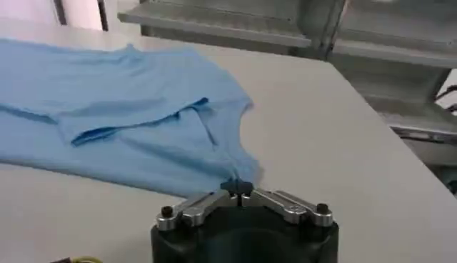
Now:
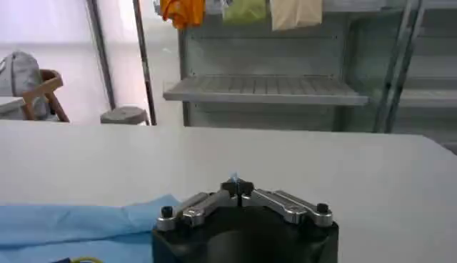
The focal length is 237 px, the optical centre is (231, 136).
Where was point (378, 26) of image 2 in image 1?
out of view
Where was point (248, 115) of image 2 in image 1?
hidden
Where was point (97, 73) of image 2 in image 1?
out of view
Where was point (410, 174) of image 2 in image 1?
[300, 80]
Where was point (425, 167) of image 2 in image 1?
[313, 77]
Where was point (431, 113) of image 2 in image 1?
[367, 67]
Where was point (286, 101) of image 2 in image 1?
[240, 36]
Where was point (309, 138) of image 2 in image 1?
[238, 53]
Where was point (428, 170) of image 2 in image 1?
[314, 79]
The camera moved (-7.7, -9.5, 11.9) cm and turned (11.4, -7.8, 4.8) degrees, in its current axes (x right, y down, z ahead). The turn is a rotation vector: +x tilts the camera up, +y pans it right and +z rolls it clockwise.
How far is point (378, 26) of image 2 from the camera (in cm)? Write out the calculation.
Match in image 1: out of view, so can't triangulate
Depth ≈ 94.4 cm
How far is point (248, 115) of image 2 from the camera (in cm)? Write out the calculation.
Match in image 1: hidden, so can't triangulate
Depth ≈ 142.3 cm
